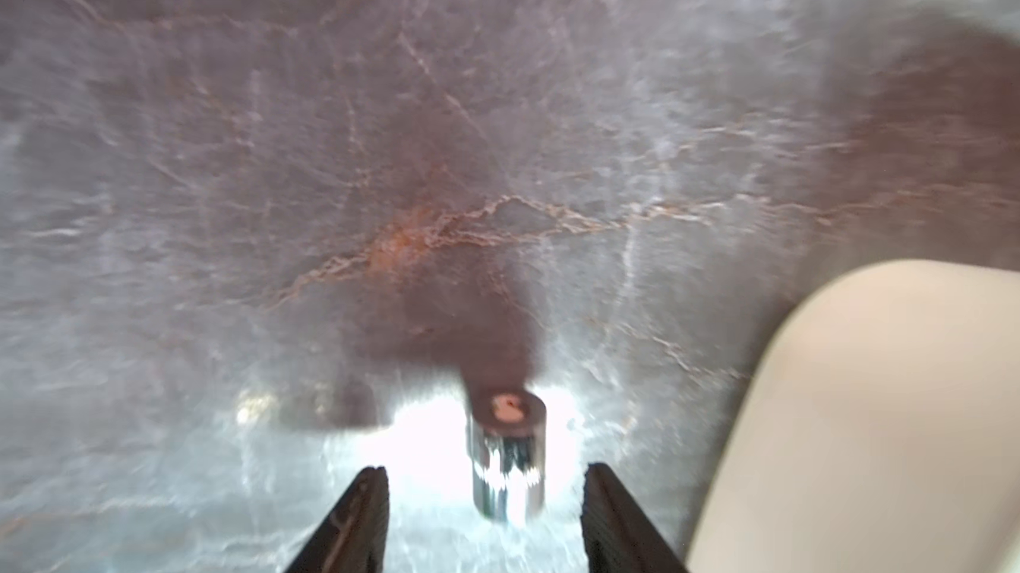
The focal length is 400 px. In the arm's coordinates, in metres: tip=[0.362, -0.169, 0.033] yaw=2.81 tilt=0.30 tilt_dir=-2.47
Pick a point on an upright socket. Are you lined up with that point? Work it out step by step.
Upright socket: at (507, 453)
Where the gripper would land: (482, 476)
Offset right in the picture ≈ 0.006 m
Offset up in the picture ≈ 0.006 m
Picture right, in the arm's axes = (cos(yaw), sin(yaw)) = (cos(2.81), sin(2.81)) = (-0.946, 0.326)
Picture up, in the arm's axes = (-sin(yaw), cos(yaw)) = (-0.326, -0.946)
Move = offset right × picture right + offset up × picture up = 0.006 × (-0.946, 0.326) + 0.006 × (-0.326, -0.946) = (-0.008, -0.004) m
Goal = tip + move = (0.362, -0.169) + (-0.008, -0.004) = (0.354, -0.173) m
Distance to move = √((-0.008)² + (-0.004)²) = 0.009 m
Lined up (within 0.02 m)? 0.009 < 0.02, so yes
